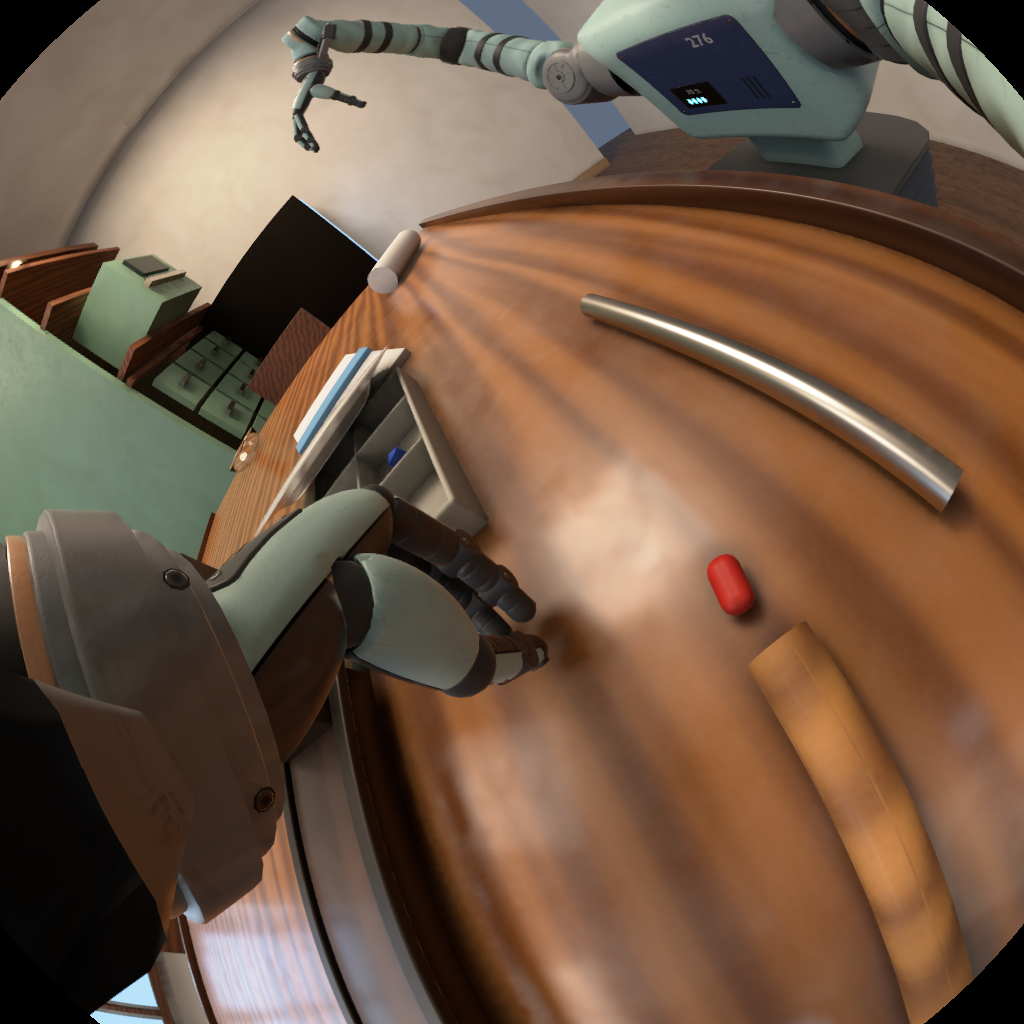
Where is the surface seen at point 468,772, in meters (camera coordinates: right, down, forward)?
(-0.019, 0.115, 0.148)

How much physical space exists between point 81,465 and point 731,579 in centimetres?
256.0

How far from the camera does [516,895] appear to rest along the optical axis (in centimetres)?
10.5

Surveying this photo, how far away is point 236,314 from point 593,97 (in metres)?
2.783

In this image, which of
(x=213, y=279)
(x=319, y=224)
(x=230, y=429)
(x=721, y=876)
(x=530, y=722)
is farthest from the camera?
(x=213, y=279)

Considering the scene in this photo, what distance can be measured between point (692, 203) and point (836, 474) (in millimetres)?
247

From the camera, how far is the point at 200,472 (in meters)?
1.557

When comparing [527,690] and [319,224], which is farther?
[319,224]

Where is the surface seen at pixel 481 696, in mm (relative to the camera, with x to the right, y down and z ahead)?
(-14, 82, 164)

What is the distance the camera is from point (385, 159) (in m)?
2.103

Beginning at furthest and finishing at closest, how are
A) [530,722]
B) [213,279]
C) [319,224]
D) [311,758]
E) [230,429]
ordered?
1. [213,279]
2. [319,224]
3. [230,429]
4. [311,758]
5. [530,722]

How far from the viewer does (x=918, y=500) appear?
0.266ft

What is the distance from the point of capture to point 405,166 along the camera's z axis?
7.212ft

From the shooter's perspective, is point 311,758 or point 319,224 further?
point 319,224

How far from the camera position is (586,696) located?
0.134 metres

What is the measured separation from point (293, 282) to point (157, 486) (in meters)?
1.616

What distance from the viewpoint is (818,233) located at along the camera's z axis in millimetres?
139

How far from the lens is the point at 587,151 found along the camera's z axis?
2504 mm

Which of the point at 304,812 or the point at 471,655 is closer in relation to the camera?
the point at 471,655

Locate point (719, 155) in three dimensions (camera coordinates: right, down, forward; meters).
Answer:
(1.432, -2.460, 1.667)

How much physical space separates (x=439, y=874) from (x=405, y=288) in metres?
0.816

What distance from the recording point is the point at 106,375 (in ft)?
3.474
